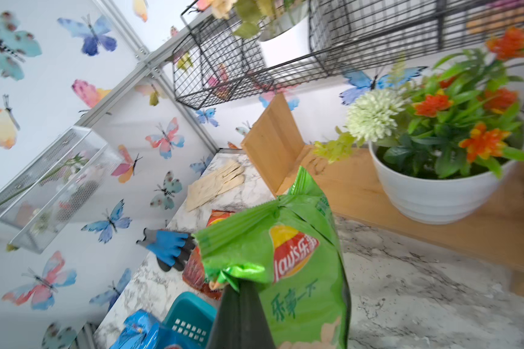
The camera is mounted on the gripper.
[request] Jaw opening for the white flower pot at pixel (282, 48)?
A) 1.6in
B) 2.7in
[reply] B) 2.7in
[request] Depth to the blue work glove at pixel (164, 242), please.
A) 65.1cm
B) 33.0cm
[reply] A) 65.1cm
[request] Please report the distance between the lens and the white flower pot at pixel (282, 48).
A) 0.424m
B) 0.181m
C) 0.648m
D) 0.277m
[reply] D) 0.277m
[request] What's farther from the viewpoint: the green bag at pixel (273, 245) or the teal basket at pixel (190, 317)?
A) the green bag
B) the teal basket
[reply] B) the teal basket
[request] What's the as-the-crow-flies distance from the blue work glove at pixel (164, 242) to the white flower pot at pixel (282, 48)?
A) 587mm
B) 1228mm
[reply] A) 587mm
